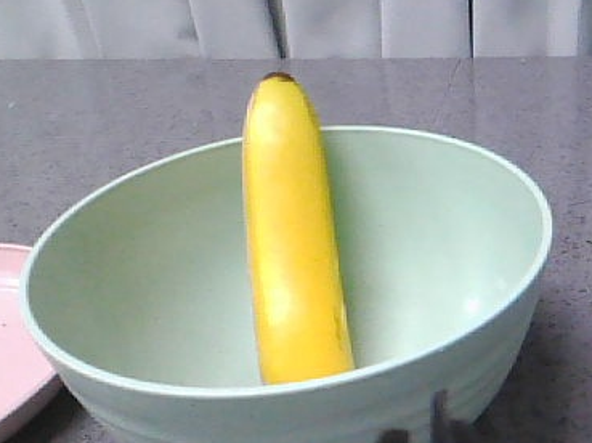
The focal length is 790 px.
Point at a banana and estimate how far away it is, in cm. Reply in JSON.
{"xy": [286, 196], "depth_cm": 34.6}
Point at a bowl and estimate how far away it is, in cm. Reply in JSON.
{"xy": [137, 312], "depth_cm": 34.8}
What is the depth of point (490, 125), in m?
0.635
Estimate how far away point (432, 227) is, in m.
0.383
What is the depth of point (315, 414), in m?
0.231
